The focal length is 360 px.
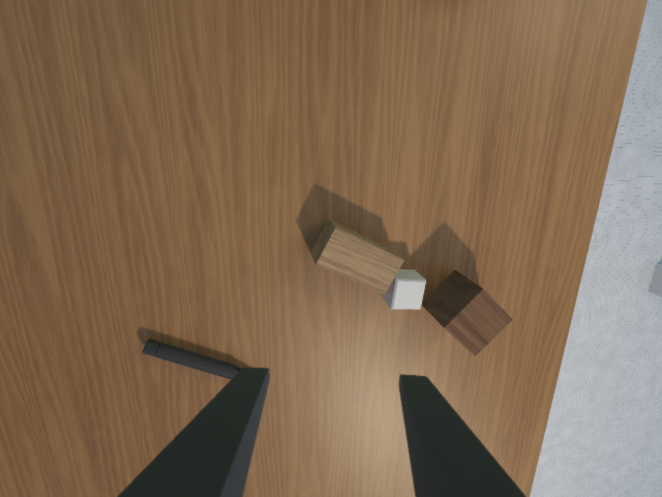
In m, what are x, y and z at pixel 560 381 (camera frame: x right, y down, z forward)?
(1.072, 0.622, 1.679)

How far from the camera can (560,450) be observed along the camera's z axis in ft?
5.99

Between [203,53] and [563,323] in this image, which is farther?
[563,323]

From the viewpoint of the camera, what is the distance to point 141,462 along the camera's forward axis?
0.31 m

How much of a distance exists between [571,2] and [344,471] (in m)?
0.45

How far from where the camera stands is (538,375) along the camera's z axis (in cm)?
37.2

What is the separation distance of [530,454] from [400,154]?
0.37 metres

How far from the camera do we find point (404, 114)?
26.7cm

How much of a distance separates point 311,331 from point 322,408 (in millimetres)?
81

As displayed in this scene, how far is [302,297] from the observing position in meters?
0.29

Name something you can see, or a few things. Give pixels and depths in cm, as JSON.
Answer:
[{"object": "block", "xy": [356, 257], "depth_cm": 26.4}, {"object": "marker", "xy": [189, 359], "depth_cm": 28.0}, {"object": "cube", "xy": [405, 290], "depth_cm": 28.2}]

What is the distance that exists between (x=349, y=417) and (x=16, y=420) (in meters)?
0.27

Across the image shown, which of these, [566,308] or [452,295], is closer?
[452,295]

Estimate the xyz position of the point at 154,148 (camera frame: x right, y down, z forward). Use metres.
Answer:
(-0.119, -0.067, 0.242)

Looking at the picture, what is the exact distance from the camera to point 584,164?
1.014 feet

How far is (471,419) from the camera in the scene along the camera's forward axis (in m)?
0.37

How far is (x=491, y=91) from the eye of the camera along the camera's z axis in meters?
0.28
